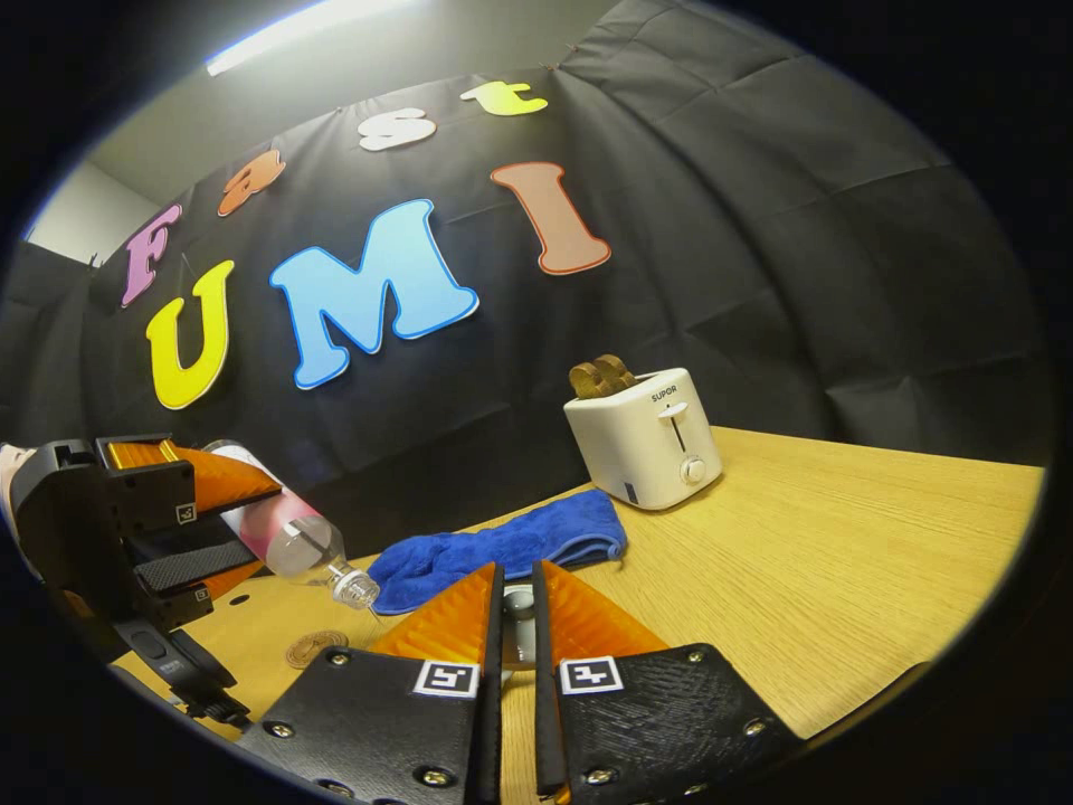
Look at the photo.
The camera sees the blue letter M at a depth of 24 inches.
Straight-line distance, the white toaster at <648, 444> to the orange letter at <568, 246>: 20 inches.
